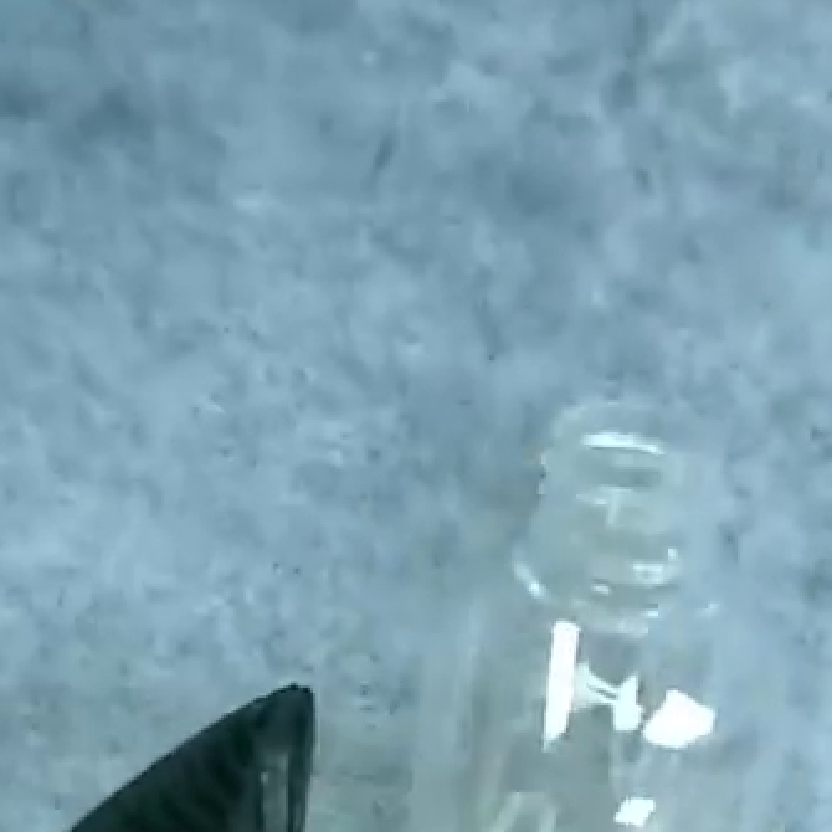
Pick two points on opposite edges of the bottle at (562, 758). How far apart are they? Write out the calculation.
Physical size ≈ 5.0 cm
Opposite edges: (414, 750), (776, 771)
Size in pixels = sqrt((776 - 414)^2 + (771 - 750)^2) = 363 px
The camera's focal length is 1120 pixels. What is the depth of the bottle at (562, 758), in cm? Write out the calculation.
Distance = focal length * physical size / size in pixels = 1120 * 5.0 / 363 = 15.4 cm
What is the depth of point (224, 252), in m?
0.128
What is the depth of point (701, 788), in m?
0.156
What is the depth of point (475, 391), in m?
0.134
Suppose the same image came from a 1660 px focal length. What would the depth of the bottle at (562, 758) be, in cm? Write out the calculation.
Distance = focal length * physical size / size in pixels = 1660 * 5.0 / 363 = 22.9 cm
